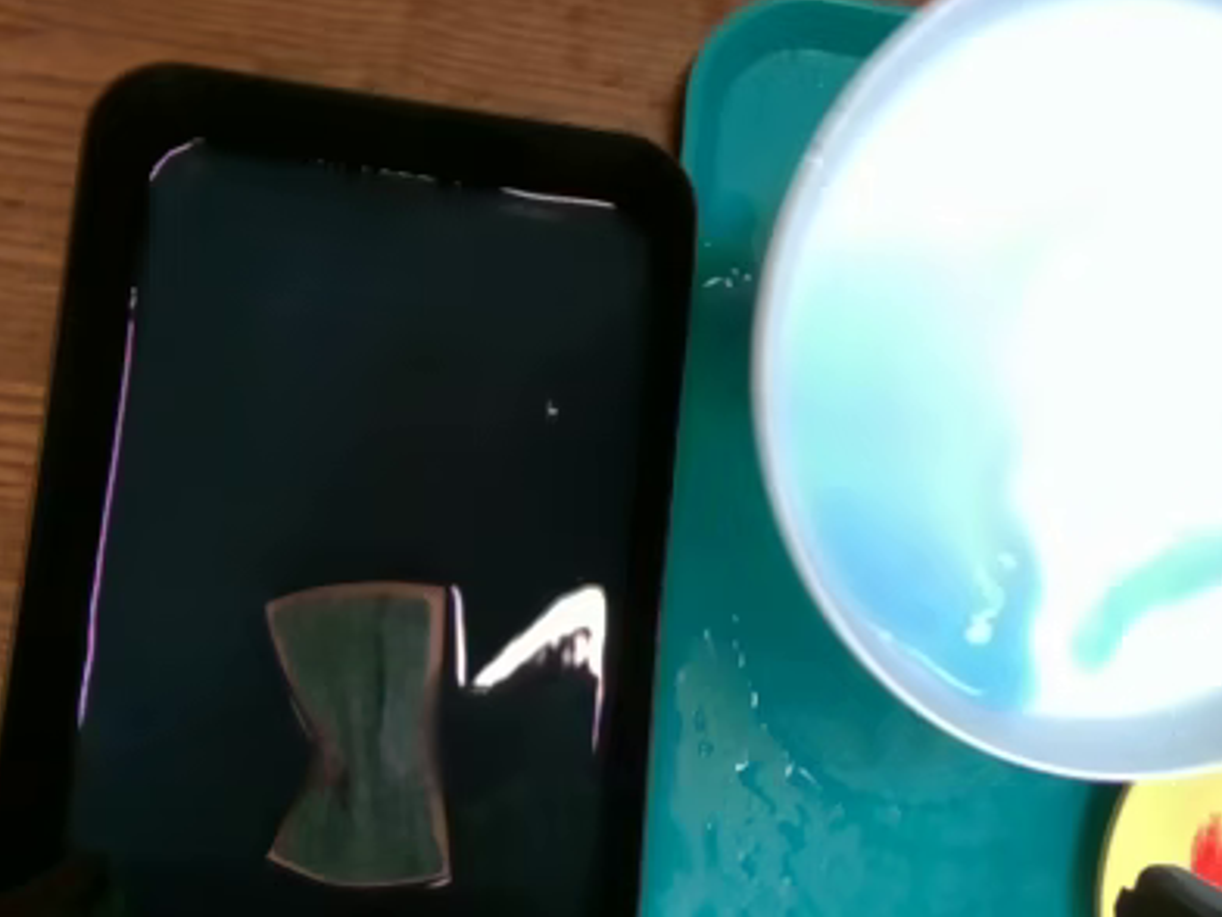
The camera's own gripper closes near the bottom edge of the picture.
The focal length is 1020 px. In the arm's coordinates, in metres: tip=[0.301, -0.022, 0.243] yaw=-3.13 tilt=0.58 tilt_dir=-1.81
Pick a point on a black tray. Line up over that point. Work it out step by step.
Black tray: pixel (375, 397)
Going straight down, the gripper lands at: (504, 726)
Offset right in the picture ≈ -0.045 m
Offset up in the picture ≈ 0.109 m
Picture right, in the arm's axes = (cos(yaw), sin(yaw)) = (cos(-3.13), sin(-3.13)) = (-1.000, -0.012)
Picture up, in the arm's axes = (-sin(yaw), cos(yaw)) = (0.012, -1.000)
Move = offset right · picture right + offset up · picture up = -0.045 · (-1.000, -0.012) + 0.109 · (0.012, -1.000) = (0.046, -0.108) m
Target = tip + move = (0.301, -0.022) + (0.046, -0.108) = (0.347, -0.130) m
Length of the move = √(0.046² + (-0.108)²) = 0.117 m
Lined up already (within 0.02 m)? 0.117 ≥ 0.02, so no
